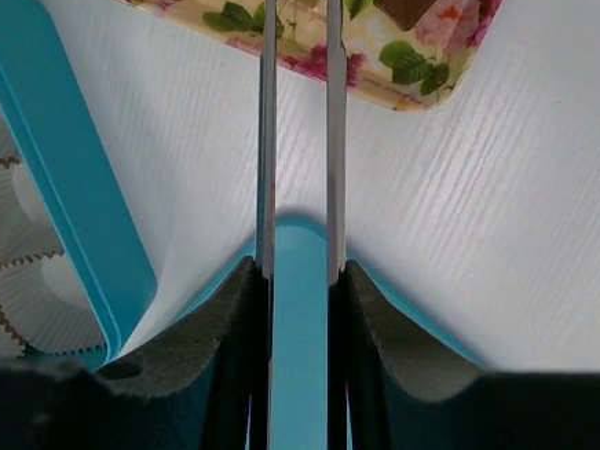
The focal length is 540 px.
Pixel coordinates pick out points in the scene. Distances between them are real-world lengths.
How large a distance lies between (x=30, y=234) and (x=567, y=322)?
0.967 feet

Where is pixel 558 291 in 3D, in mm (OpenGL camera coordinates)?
(138, -35, -287)

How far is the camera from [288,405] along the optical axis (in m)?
0.334

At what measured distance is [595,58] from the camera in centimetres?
23.8

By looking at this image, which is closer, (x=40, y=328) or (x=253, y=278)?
(x=253, y=278)

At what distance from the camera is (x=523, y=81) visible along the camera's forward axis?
245mm

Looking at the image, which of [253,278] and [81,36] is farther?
[81,36]

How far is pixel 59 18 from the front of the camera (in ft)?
0.831

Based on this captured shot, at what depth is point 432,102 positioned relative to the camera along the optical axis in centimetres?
23.7

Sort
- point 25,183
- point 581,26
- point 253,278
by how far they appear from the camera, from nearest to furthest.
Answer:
point 253,278 < point 581,26 < point 25,183

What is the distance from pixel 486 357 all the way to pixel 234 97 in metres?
0.200

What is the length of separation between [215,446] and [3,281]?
0.876 feet

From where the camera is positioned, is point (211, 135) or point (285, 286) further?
point (285, 286)

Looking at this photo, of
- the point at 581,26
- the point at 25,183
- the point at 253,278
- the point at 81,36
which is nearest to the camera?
the point at 253,278

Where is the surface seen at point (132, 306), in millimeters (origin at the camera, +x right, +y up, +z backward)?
(-85, -41, -276)

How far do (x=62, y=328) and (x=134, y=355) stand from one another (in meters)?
0.248

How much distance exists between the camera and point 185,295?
31.0cm

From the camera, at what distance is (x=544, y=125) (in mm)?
252

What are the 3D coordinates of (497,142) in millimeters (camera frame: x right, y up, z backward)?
(96, 40, -257)

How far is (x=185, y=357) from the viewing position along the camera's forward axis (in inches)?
3.16

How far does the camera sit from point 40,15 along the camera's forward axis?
246 mm

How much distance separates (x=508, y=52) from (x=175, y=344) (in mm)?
215

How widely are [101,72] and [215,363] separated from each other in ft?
0.735
